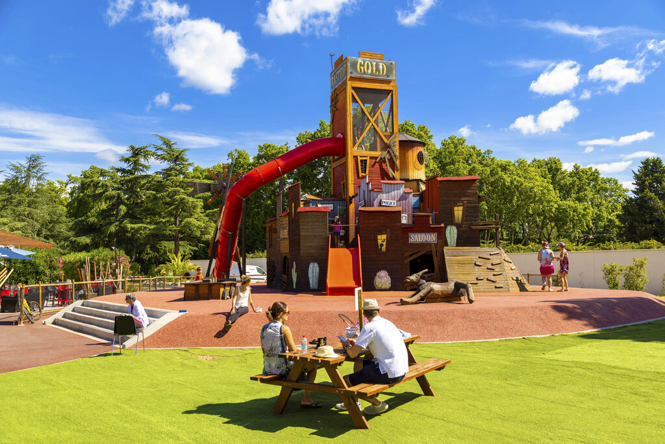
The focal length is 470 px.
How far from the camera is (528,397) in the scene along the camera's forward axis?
22.1ft

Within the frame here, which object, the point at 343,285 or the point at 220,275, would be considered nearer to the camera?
the point at 343,285

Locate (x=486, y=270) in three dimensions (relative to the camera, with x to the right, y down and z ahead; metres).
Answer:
(6.44, 2.01, 19.83)

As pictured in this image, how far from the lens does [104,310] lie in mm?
16078

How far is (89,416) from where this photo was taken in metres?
6.12

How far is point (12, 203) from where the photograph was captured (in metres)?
51.5

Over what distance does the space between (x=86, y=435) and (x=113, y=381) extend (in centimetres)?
285

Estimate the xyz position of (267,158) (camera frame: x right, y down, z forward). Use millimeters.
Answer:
(-6516, -6352, 47719)

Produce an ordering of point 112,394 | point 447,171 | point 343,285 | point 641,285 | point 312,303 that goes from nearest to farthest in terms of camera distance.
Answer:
point 112,394
point 312,303
point 343,285
point 641,285
point 447,171

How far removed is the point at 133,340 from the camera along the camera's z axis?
39.4 feet

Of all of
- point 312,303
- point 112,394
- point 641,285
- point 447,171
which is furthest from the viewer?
point 447,171

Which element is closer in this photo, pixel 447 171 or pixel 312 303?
pixel 312 303

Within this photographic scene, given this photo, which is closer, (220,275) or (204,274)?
(220,275)

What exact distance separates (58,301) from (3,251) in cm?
328

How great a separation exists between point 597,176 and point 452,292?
49.8m

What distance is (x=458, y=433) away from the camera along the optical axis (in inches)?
209

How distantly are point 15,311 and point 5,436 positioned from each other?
14681 millimetres

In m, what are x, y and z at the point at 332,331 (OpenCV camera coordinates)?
(-0.01, 2.73, 11.86)

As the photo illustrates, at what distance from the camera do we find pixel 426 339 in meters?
11.6

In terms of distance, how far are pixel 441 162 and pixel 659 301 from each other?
112 ft

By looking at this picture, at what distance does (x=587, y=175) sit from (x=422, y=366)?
57090 millimetres

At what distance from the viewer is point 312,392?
730 centimetres

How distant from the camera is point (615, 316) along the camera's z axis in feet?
45.3
